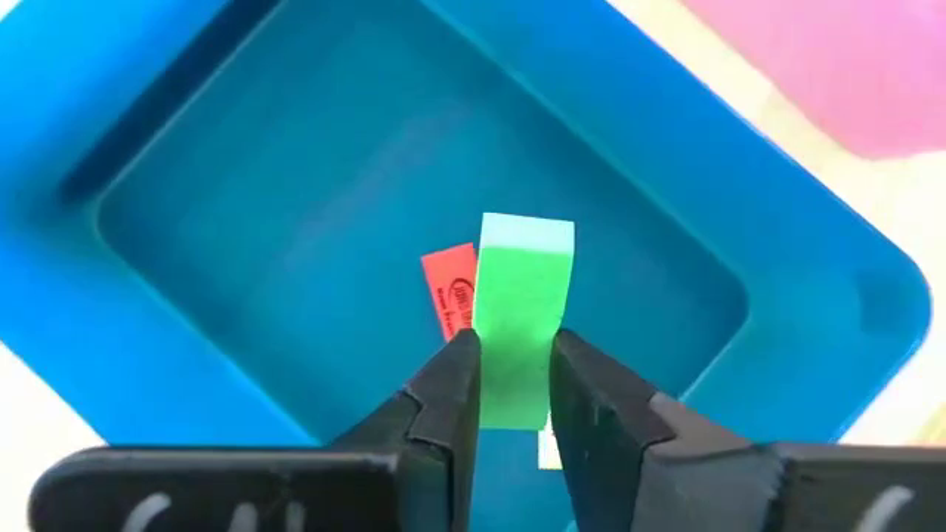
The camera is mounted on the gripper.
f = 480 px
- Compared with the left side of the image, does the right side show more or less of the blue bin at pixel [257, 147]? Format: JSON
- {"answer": "less"}
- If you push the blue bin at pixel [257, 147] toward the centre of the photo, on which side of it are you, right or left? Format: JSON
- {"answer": "left"}
